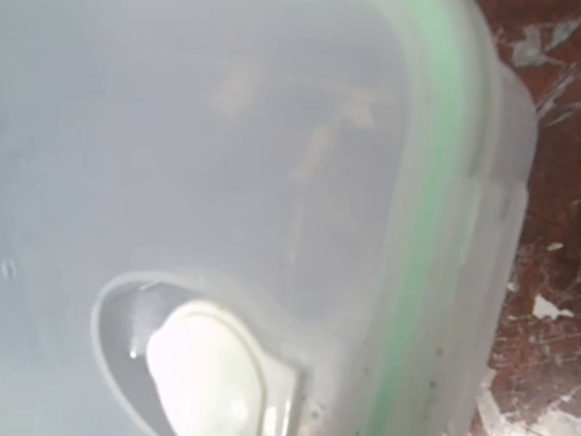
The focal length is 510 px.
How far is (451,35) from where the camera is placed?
60 millimetres

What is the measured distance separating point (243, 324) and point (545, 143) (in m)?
0.086

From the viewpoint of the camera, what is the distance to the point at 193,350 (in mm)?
92

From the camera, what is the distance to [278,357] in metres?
0.081

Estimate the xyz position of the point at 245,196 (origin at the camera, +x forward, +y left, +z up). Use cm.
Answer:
(8.4, 0.7, 0.3)

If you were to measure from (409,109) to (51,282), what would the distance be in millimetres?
92

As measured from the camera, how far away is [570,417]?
4.70 inches

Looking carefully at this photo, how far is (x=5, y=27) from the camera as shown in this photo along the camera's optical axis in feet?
0.400

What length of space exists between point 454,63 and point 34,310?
110 millimetres

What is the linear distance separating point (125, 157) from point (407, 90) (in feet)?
0.191

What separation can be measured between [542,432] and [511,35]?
0.314 feet

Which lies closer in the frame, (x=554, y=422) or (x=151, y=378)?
(x=151, y=378)

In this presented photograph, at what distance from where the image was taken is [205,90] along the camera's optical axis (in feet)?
0.289

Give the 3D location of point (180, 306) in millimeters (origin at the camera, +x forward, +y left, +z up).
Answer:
(94, 19, -15)

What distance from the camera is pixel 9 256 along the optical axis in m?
0.131

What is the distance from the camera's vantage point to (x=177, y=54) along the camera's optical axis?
0.299 ft

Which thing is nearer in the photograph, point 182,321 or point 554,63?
point 182,321

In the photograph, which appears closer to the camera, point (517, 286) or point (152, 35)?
point (152, 35)

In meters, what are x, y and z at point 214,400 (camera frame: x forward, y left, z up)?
(0.089, 0.013, -0.030)

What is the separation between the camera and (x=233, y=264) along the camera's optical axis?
8.7 centimetres
